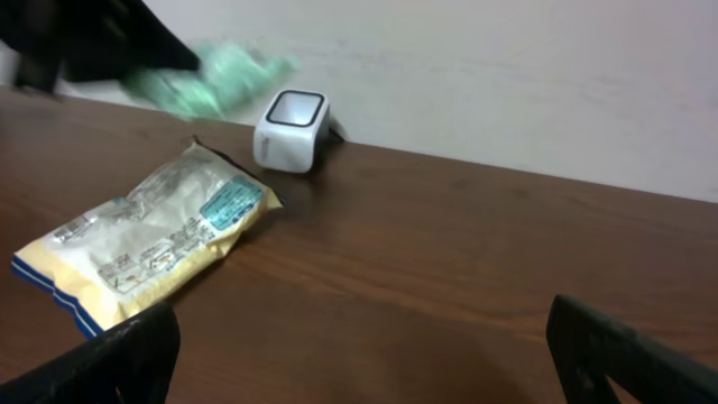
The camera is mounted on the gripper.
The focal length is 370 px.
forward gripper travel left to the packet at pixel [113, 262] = 16 centimetres
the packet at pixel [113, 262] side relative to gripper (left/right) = left
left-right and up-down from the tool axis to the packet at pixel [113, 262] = left by 19 centimetres, down by 9 centimetres
